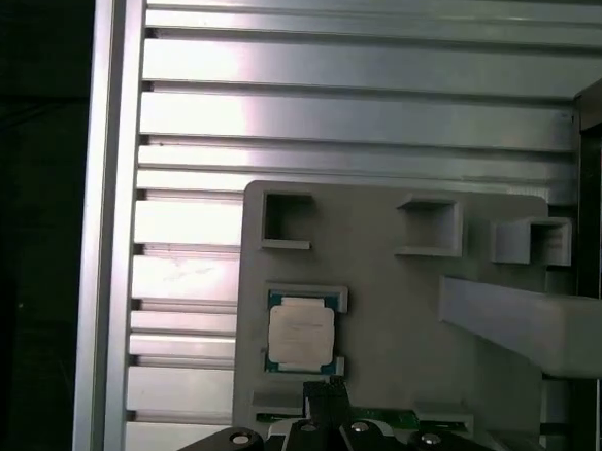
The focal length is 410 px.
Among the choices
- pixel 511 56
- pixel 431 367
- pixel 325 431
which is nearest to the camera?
pixel 325 431

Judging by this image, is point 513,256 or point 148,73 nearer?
point 513,256

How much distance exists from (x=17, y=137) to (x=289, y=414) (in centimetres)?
123.5

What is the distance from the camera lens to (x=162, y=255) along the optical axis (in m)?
0.296

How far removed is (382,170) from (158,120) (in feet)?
0.550

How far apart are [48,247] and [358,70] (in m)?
1.128

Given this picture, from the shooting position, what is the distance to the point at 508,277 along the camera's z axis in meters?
0.289

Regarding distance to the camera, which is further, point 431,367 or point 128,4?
point 128,4

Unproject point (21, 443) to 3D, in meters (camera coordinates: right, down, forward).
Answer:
(-0.780, 0.608, 1.109)

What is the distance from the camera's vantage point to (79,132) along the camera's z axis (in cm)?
114.3

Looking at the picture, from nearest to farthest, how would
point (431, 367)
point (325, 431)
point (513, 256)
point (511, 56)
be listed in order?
point (325, 431), point (513, 256), point (431, 367), point (511, 56)

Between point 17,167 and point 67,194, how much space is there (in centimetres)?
16.0

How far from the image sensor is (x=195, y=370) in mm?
289

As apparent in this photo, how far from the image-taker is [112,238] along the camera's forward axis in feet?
0.969

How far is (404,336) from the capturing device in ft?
0.935

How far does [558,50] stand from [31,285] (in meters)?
1.286

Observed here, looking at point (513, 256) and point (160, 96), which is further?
point (160, 96)

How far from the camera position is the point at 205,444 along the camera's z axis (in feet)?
0.329

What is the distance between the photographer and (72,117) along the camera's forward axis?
114.4 centimetres

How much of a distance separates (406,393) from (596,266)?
0.518 feet

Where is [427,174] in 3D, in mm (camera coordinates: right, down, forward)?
(92, -37, 300)

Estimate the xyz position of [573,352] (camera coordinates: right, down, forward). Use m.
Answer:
(0.100, 0.047, 0.147)

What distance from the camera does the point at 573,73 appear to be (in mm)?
304
